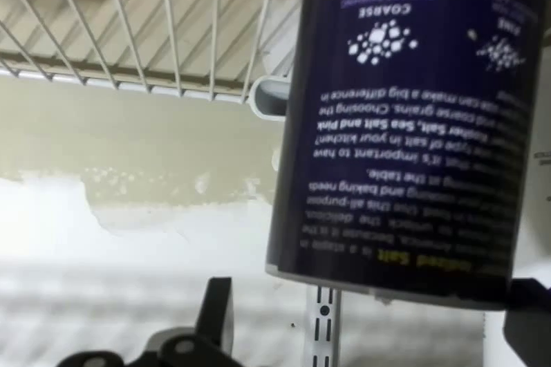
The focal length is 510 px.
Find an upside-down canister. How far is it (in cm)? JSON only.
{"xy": [410, 145], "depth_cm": 13.3}
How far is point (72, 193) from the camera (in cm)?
42.4
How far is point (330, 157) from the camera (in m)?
0.141
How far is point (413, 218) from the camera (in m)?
0.132
